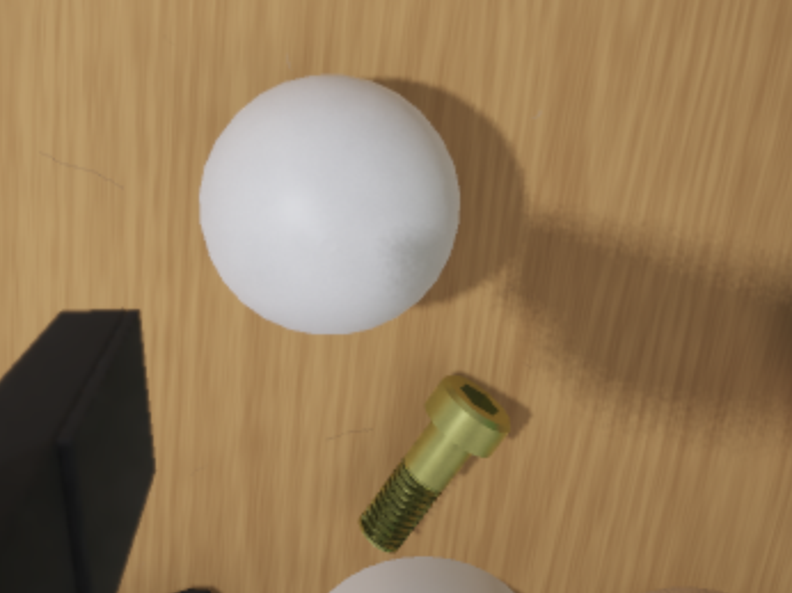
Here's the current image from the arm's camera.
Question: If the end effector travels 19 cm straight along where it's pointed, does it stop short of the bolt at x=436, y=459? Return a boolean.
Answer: False

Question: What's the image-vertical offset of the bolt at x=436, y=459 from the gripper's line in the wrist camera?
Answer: Down by 9.2 cm.

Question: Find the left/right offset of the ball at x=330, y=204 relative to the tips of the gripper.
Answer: Left by 1.7 cm.

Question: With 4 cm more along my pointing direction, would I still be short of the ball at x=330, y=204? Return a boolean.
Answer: True

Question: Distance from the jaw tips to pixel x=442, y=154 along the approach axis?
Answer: 9.8 cm.

